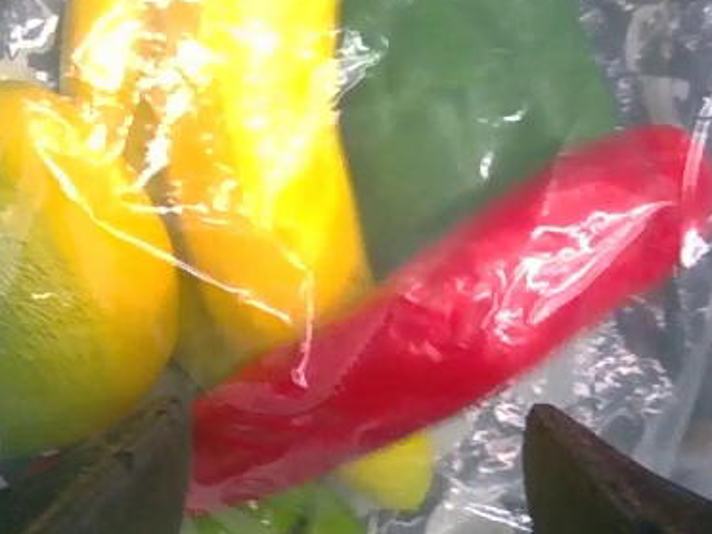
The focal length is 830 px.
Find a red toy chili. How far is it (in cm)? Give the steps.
Location: (569, 245)
Edge pixels: (404, 267), (487, 393)
Size in pixels = √((487 - 404)² + (393 - 267)²) = 151 px
True size ≈ 2.7 cm
Depth = focal length · true size / size in pixels = 830 · 2.7 / 151 = 14.8 cm
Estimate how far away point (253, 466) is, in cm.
14.9
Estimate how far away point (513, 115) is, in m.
0.161
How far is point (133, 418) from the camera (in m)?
0.128
